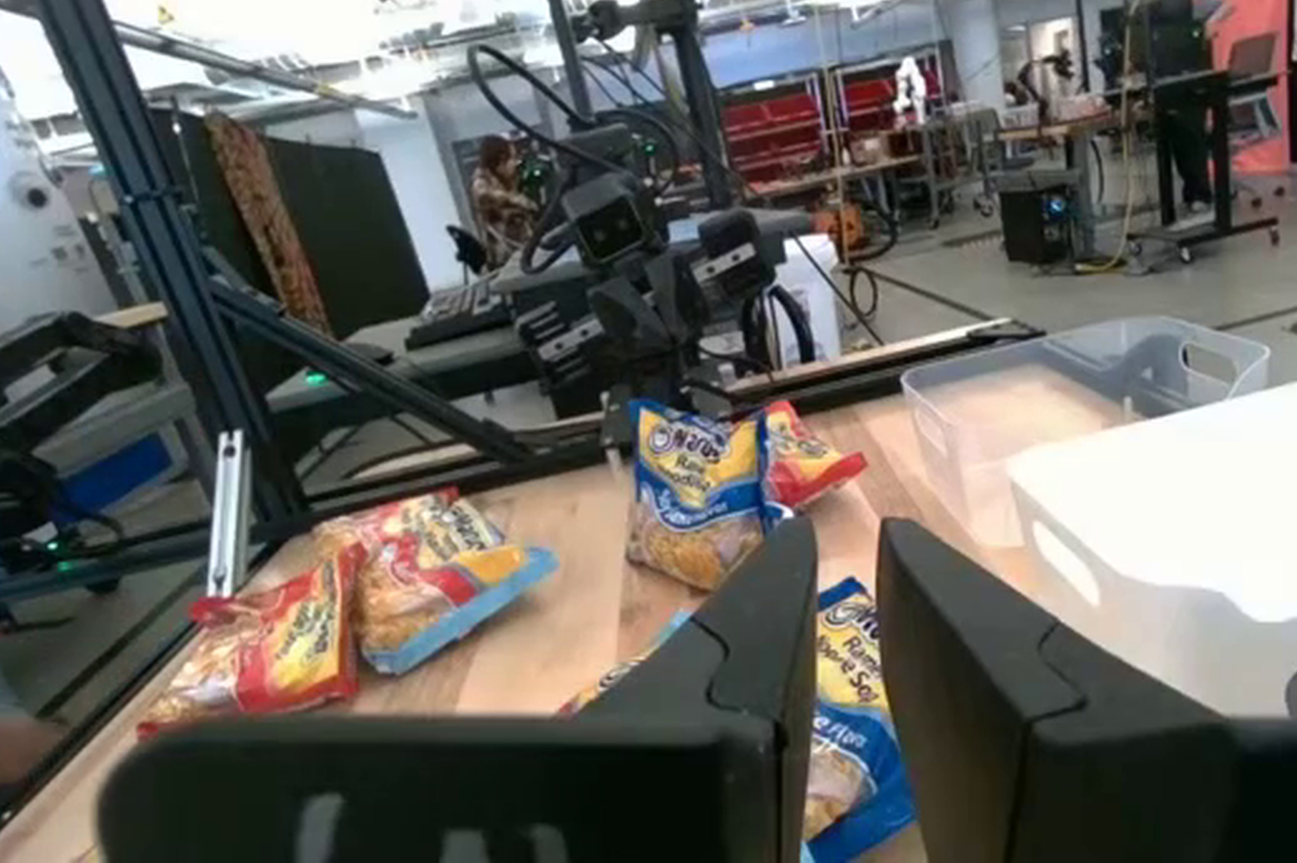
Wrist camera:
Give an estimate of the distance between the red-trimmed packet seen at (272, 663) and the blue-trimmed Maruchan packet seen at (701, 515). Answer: They're about 27.3 centimeters apart.
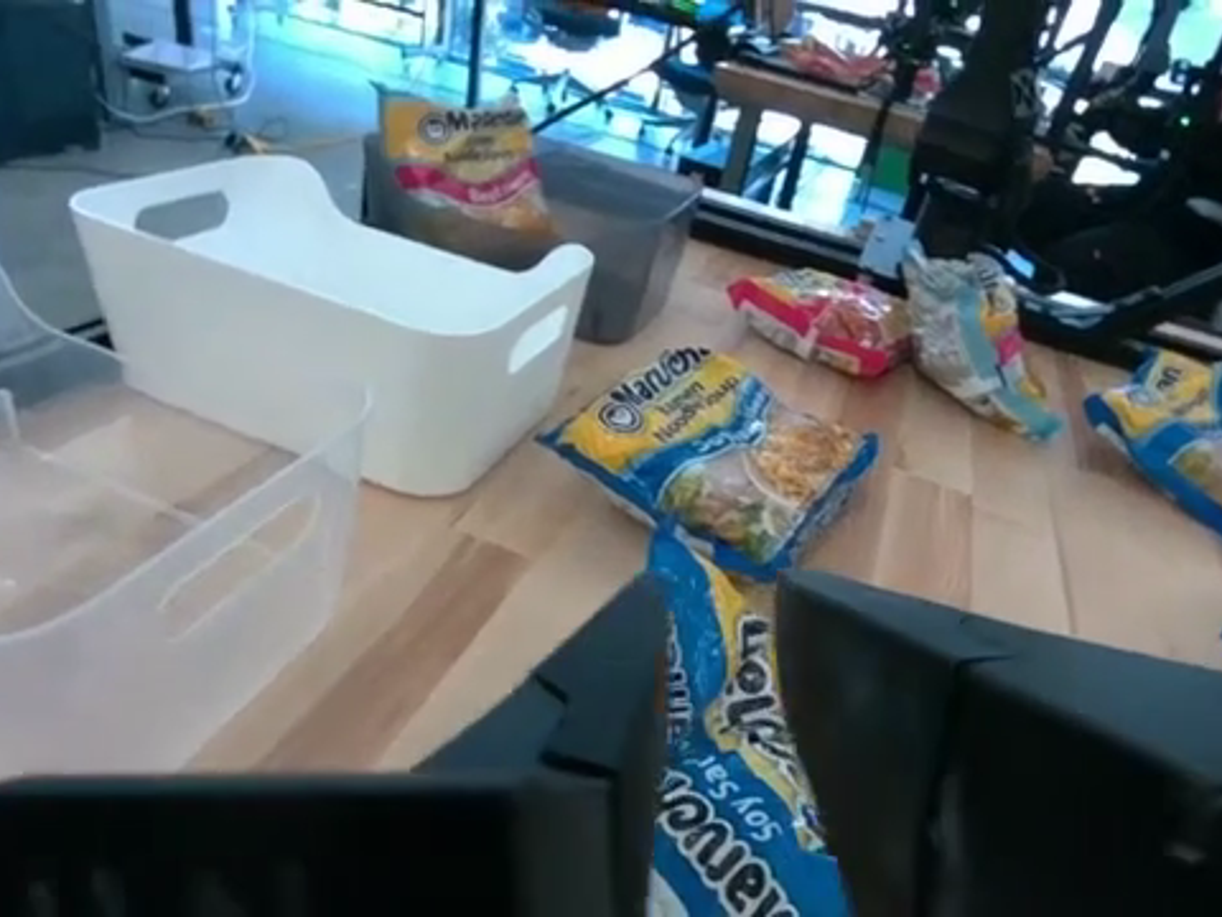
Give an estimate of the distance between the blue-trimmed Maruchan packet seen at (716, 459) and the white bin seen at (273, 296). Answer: They're about 19.0 centimeters apart.
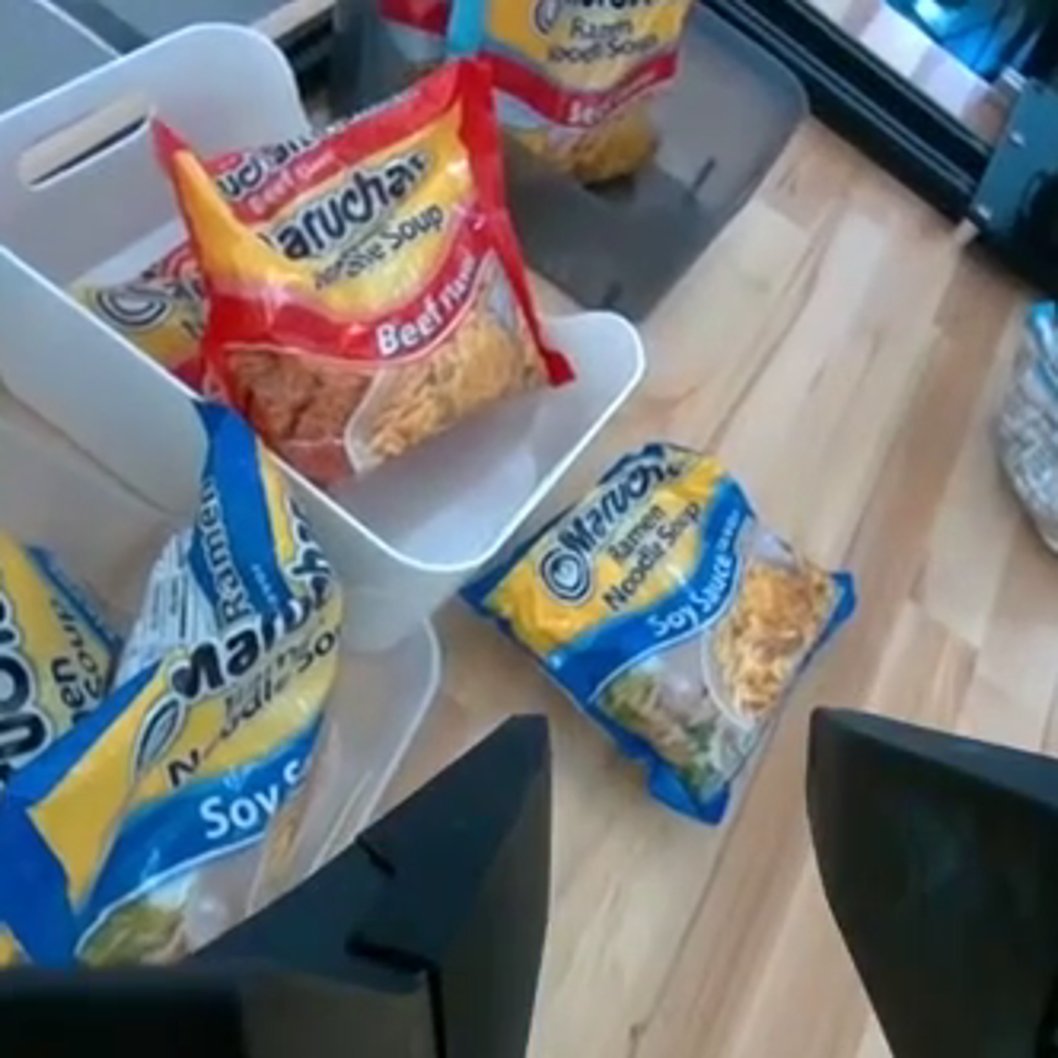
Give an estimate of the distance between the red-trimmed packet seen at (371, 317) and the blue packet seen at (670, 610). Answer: They're about 14.8 centimeters apart.
